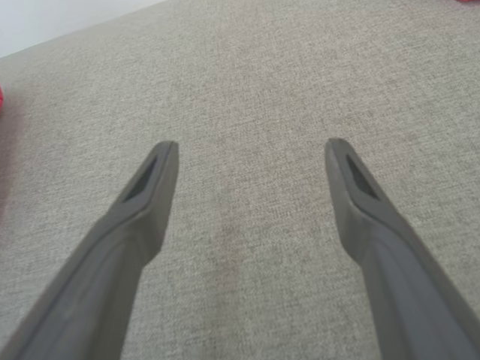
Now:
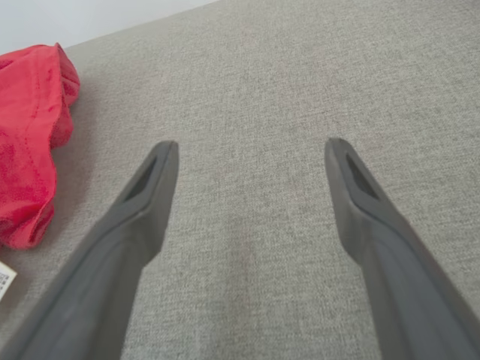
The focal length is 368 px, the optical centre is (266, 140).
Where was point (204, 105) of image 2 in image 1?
[132, 117]
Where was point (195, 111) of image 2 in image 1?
[122, 124]
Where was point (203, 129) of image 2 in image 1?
[128, 144]
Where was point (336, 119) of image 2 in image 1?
[267, 127]
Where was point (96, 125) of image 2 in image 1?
[17, 143]
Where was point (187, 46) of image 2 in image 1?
[121, 52]
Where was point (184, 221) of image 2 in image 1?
hidden
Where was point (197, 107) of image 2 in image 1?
[124, 120]
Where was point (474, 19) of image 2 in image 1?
[411, 15]
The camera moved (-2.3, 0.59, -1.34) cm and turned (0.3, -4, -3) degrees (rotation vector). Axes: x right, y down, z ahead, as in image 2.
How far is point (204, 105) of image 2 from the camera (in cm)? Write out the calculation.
Same point in image 1: (132, 117)
Lens distortion: small
Without the rotation = (132, 117) rotated by (-0.3, 4, 3) degrees = (162, 113)
Parallax in x = 162 - 204 = -42 px
Pixels from centre = 162 - 266 = -104 px
Depth = (focal length * move right - pixels from centre * move ahead) / parallax = (368 * (-2.3) - (-104) * (-1.34)) / (-42) = (-846.4 - 139.36) / (-42) = -985.76 / (-42) = 23.5 cm
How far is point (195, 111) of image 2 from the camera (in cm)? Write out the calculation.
Same point in image 1: (122, 124)
Lens distortion: small
Without the rotation = (122, 124) rotated by (-0.3, 4, 3) degrees = (152, 120)
Parallax in x = 152 - 195 = -43 px
Pixels from centre = 152 - 266 = -114 px
Depth = (focal length * move right - pixels from centre * move ahead) / parallax = (368 * (-2.3) - (-114) * (-1.34)) / (-43) = (-846.4 - 152.76) / (-43) = -999.16 / (-43) = 23.2 cm
